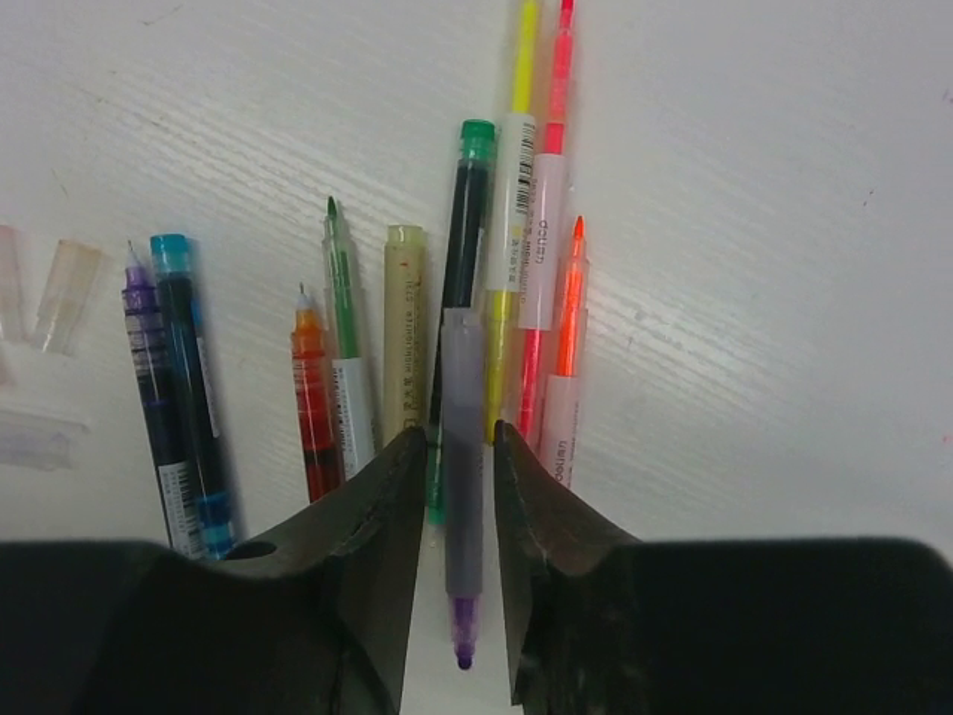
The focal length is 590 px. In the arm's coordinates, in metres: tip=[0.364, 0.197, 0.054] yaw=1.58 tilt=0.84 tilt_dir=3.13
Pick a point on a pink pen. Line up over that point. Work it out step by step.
Pink pen: at (544, 227)
Going straight down, the gripper lands at: (459, 429)
Gap right in the image: about 0.025 m
Gap up in the image: about 0.056 m
Image right, in the arm's axes = (cos(yaw), sin(yaw)) = (cos(1.58), sin(1.58)) = (-0.009, 1.000)
Image up, in the arm's axes = (-sin(yaw), cos(yaw)) = (-1.000, -0.009)
Move = gap right * image right + gap up * image up = 0.025 * (-0.009, 1.000) + 0.056 * (-1.000, -0.009) = (-0.056, 0.024) m
New position = tip + move = (0.364, 0.197) + (-0.056, 0.024) = (0.308, 0.221) m
Length of the move = sqrt((-0.056)^2 + 0.024^2) = 0.061 m
Lined up before moving (within 0.02 m)? 0.061 >= 0.02, so no
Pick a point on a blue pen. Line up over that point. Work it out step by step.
Blue pen: at (170, 249)
Going straight down, the gripper lands at: (459, 429)
Gap right in the image: about -0.080 m
Gap up in the image: about 0.050 m
Image right, in the arm's axes = (cos(yaw), sin(yaw)) = (cos(1.58), sin(1.58)) = (-0.009, 1.000)
Image up, in the arm's axes = (-sin(yaw), cos(yaw)) = (-1.000, -0.009)
Move = gap right * image right + gap up * image up = -0.080 * (-0.009, 1.000) + 0.050 * (-1.000, -0.009) = (-0.049, -0.080) m
New position = tip + move = (0.364, 0.197) + (-0.049, -0.080) = (0.315, 0.117) m
Length of the move = sqrt((-0.049)^2 + (-0.080)^2) = 0.094 m
Lined up before moving (within 0.02 m)? 0.094 >= 0.02, so no
